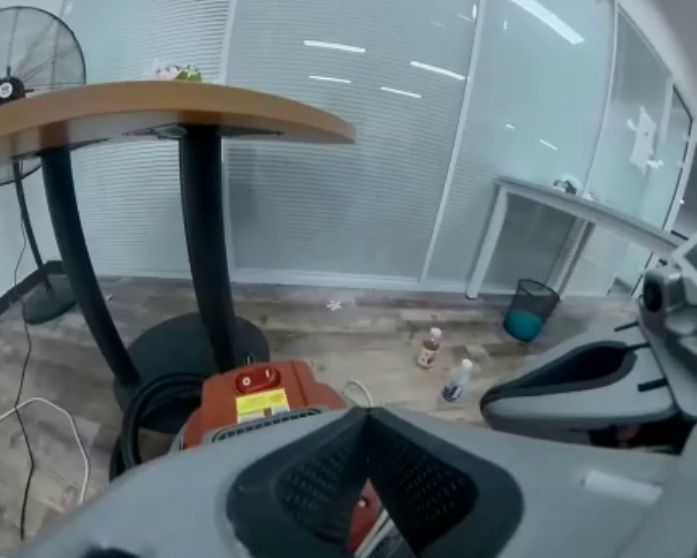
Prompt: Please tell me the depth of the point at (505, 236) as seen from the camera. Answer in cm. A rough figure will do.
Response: Looks like 132cm.

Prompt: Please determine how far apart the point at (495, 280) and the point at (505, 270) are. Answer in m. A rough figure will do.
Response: ~0.09m

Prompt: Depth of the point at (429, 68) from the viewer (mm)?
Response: Around 880mm.

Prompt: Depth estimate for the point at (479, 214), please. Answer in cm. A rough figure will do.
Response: About 126cm.

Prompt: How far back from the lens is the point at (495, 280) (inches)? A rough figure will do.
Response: Close to 58in.

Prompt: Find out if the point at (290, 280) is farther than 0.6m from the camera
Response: Yes

